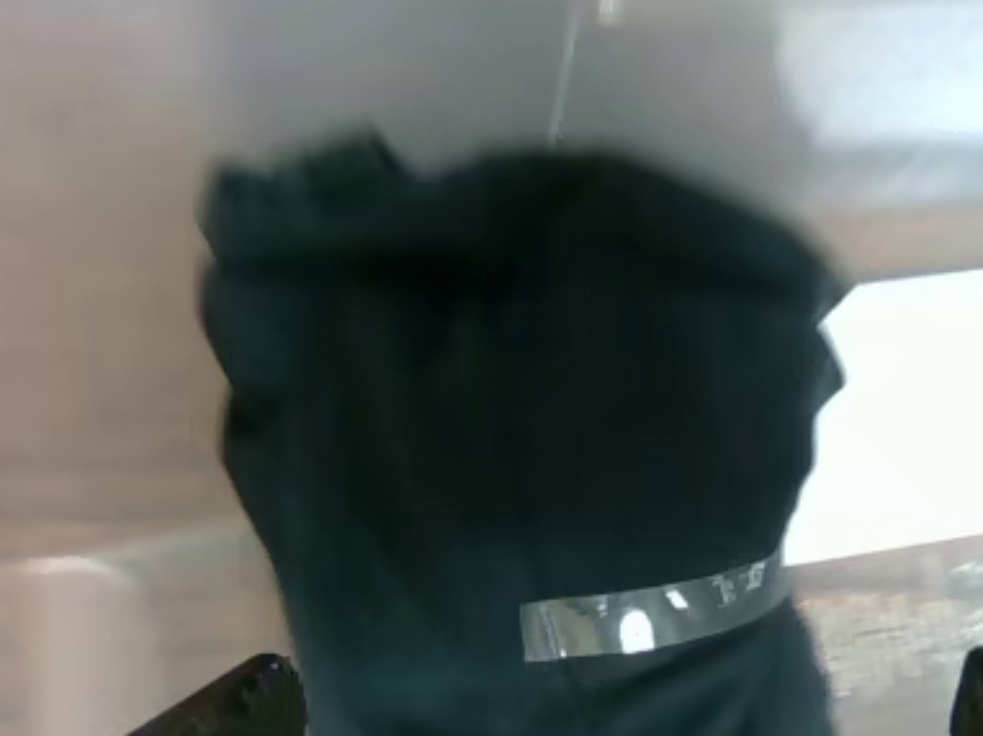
the black garment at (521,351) side relative to gripper (left/right) ... left
forward distance from the jaw tips along the tool axis to the black garment ... 3.3 in
the black garment up/down offset (gripper frame) ... up by 0.3 in
